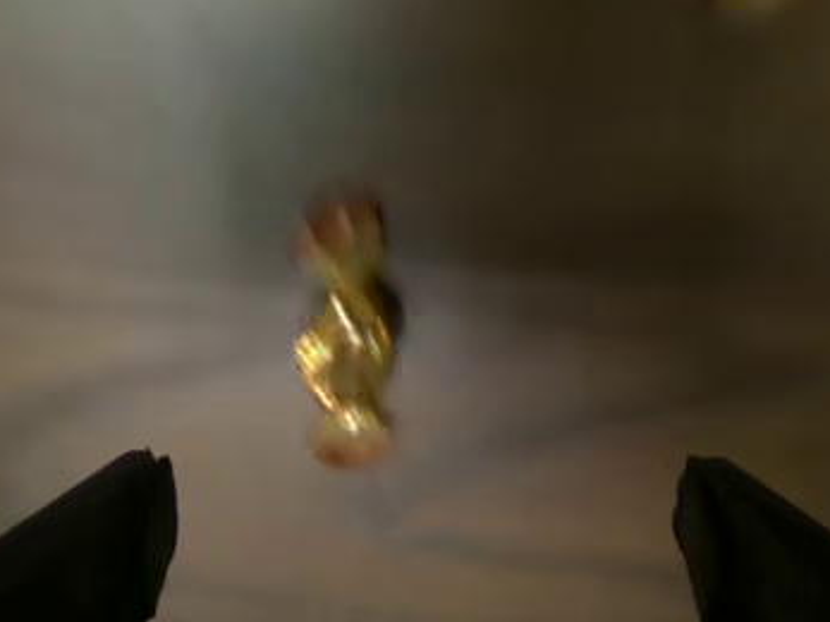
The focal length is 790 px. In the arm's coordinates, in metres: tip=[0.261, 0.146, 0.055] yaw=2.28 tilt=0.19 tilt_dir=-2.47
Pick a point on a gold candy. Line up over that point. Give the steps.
Gold candy: at (343, 362)
Spot straight below the gripper: (439, 265)
Offset right in the picture ≈ -0.021 m
Offset up in the picture ≈ -0.021 m
Picture right, in the arm's axes = (cos(yaw), sin(yaw)) = (cos(2.28), sin(2.28)) = (-0.651, 0.759)
Picture up, in the arm's axes = (-sin(yaw), cos(yaw)) = (-0.759, -0.651)
Move = offset right * picture right + offset up * picture up = -0.021 * (-0.651, 0.759) + (-0.021) * (-0.759, -0.651) = (0.030, -0.002) m
Goal = tip + move = (0.261, 0.146) + (0.030, -0.002) = (0.291, 0.144) m
Length of the move = sqrt(0.030^2 + (-0.002)^2) = 0.030 m
Lined up before the move (within 0.02 m)? 0.030 >= 0.02, so no
